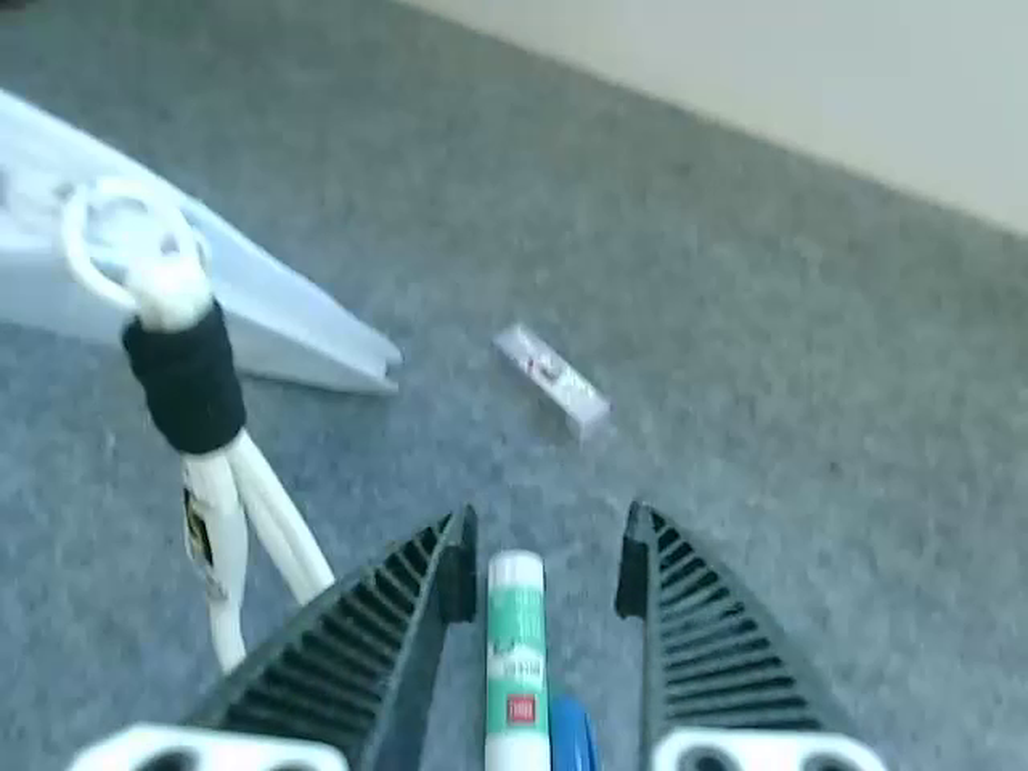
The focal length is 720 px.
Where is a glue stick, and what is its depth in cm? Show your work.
Position in the image: (514, 644)
Edges: (487, 660), (545, 660)
Apparent span = 545 − 487 = 58 px
Real span ≈ 1.8 cm
Depth = focal length × real span / apparent span = 720 × 1.8 / 58 = 22.3 cm
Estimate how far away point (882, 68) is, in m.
0.391
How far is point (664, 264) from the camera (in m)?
0.372
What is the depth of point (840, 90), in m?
0.411
